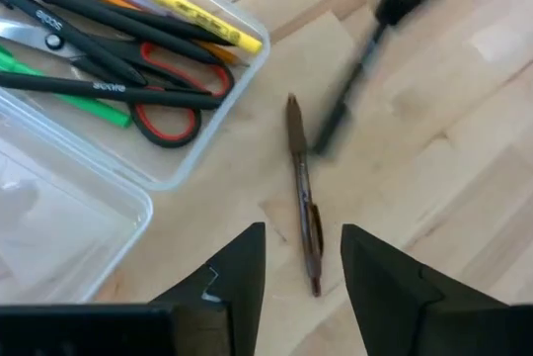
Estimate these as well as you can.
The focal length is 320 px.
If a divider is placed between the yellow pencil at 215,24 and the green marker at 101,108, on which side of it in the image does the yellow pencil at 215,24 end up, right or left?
right
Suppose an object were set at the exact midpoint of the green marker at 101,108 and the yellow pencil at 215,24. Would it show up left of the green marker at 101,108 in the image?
no
